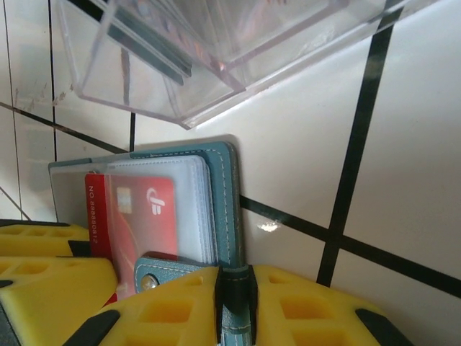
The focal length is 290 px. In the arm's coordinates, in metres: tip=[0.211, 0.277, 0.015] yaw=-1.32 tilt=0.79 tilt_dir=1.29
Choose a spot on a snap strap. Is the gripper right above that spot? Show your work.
Snap strap: pixel (155, 270)
Where the gripper would land: (236, 281)
Gap right in the picture ≈ -0.035 m
Gap up in the picture ≈ -0.003 m
Picture right, in the arm's axes = (cos(yaw), sin(yaw)) = (cos(-1.32), sin(-1.32)) = (0.248, -0.969)
Picture up, in the arm's axes = (-sin(yaw), cos(yaw)) = (0.969, 0.248)
Move = gap right × picture right + gap up × picture up = -0.035 × (0.248, -0.969) + (-0.003) × (0.969, 0.248) = (-0.012, 0.033) m
Goal = tip + move = (0.211, 0.277) + (-0.012, 0.033) = (0.199, 0.310) m
Length of the move = √((-0.012)² + 0.033²) = 0.035 m
Lined up (within 0.02 m)? 0.035 ≥ 0.02, so no
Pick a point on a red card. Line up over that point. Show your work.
Red card: pixel (137, 217)
Where the gripper would land: (236, 281)
Gap right in the picture ≈ -0.046 m
Gap up in the picture ≈ 0.016 m
Picture right, in the arm's axes = (cos(yaw), sin(yaw)) = (cos(-1.32), sin(-1.32)) = (0.248, -0.969)
Picture up, in the arm's axes = (-sin(yaw), cos(yaw)) = (0.969, 0.248)
Move = gap right × picture right + gap up × picture up = -0.046 × (0.248, -0.969) + 0.016 × (0.969, 0.248) = (0.004, 0.049) m
Goal = tip + move = (0.211, 0.277) + (0.004, 0.049) = (0.215, 0.326) m
Length of the move = √(0.004² + 0.049²) = 0.049 m
Lined up before the move (within 0.02 m)? 0.049 ≥ 0.02, so no
